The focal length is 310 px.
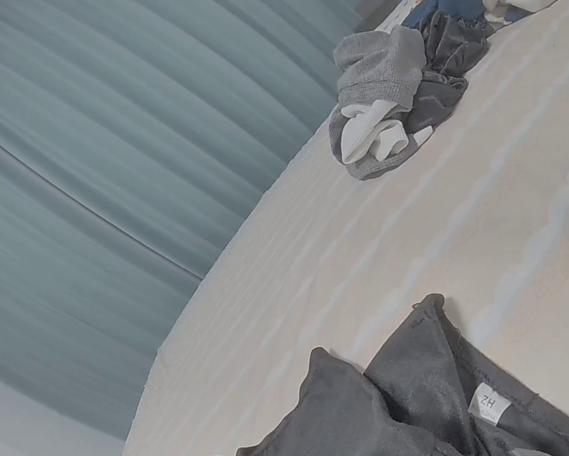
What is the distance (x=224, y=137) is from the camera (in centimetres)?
156.2

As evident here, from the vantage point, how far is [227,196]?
163.9 centimetres

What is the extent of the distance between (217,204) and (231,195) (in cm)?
8.6

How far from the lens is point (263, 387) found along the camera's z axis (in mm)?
296

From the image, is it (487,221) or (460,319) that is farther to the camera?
(487,221)

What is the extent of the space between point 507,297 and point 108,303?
6.618ft

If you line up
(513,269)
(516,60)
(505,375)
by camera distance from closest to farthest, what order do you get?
(505,375) → (513,269) → (516,60)

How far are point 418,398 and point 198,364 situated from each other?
56.5 centimetres

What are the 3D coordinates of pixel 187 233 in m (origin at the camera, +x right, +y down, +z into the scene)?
(-0.517, 0.020, 1.673)

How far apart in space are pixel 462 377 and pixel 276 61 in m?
1.629

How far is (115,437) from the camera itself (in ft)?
6.538

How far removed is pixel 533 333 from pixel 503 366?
0.86 inches

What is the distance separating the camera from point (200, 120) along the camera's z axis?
1.530 metres

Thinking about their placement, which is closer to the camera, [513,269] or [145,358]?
[513,269]

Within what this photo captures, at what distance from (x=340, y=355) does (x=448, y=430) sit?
12.7 centimetres

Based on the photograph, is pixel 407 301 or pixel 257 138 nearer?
pixel 407 301

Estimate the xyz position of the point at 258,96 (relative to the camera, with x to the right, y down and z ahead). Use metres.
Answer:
(-0.141, -0.639, 1.522)

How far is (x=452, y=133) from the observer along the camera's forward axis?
0.974ft

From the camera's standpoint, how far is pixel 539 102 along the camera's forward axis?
206 millimetres

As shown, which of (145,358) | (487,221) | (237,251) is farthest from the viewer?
(145,358)

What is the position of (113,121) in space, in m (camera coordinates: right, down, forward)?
(-0.854, -0.547, 1.495)

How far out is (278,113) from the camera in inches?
60.93

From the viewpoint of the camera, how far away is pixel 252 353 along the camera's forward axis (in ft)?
1.237
